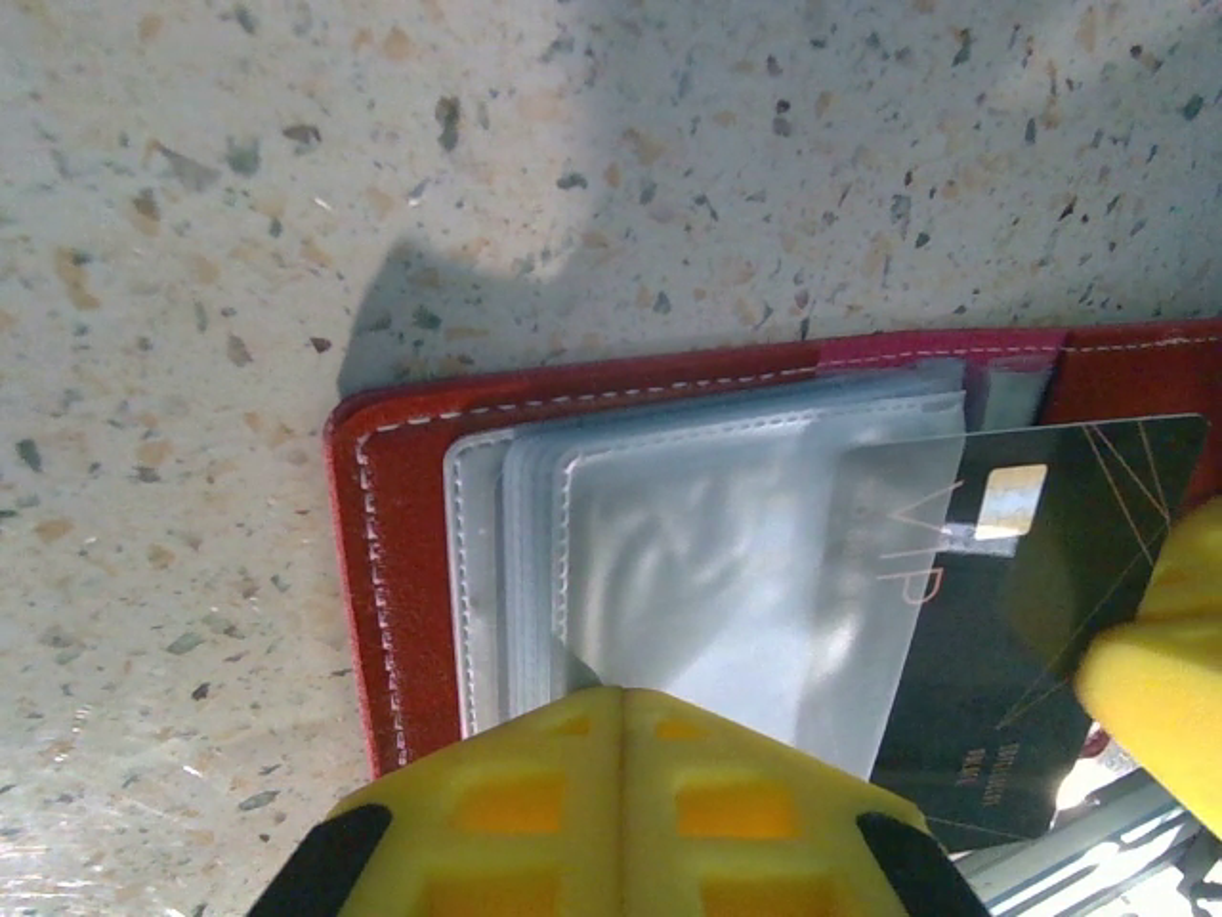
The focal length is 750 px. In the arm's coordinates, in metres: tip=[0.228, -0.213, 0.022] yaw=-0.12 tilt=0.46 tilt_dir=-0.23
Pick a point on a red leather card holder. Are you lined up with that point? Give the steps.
Red leather card holder: pixel (392, 574)
Spot straight below the gripper: (578, 659)
Gap right in the image ≈ -0.022 m
Gap up in the image ≈ 0.028 m
Image right, in the arm's axes = (cos(yaw), sin(yaw)) = (cos(-0.12), sin(-0.12)) = (0.993, -0.120)
Image up, in the arm's axes = (-sin(yaw), cos(yaw)) = (0.120, 0.993)
Move = gap right × image right + gap up × image up = -0.022 × (0.993, -0.120) + 0.028 × (0.120, 0.993) = (-0.018, 0.030) m
New position = tip + move = (0.228, -0.213) + (-0.018, 0.030) = (0.210, -0.183) m
Length of the move = √((-0.018)² + 0.030²) = 0.035 m
Lined up (within 0.02 m)? 0.035 ≥ 0.02, so no
